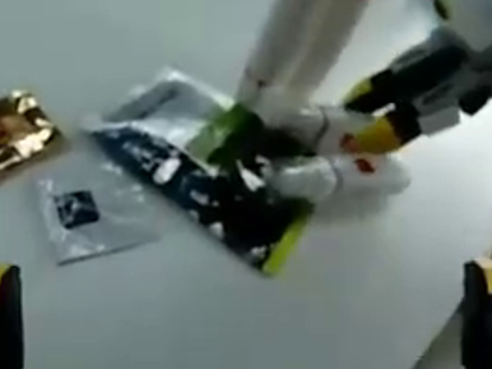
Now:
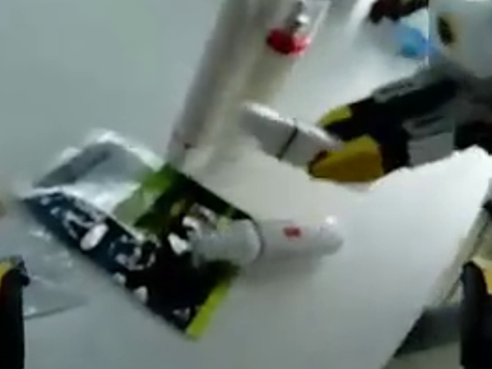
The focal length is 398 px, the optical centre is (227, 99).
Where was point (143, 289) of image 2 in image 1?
[218, 225]
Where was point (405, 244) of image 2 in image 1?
[465, 195]
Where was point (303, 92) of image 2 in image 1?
[368, 41]
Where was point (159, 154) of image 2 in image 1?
[229, 94]
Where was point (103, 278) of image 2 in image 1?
[177, 213]
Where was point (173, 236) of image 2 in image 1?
[246, 173]
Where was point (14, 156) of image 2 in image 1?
[79, 93]
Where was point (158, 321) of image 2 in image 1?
[233, 257]
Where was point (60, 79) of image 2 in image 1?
[123, 23]
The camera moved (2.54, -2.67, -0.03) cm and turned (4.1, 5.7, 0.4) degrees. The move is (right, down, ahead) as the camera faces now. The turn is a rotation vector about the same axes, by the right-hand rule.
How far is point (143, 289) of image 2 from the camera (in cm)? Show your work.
Match in image 1: (218, 225)
Lens distortion: too large to triangulate
Depth ≈ 22.6 cm
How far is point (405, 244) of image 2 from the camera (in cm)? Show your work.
Match in image 1: (465, 195)
Lens distortion: too large to triangulate
Depth ≈ 35.4 cm
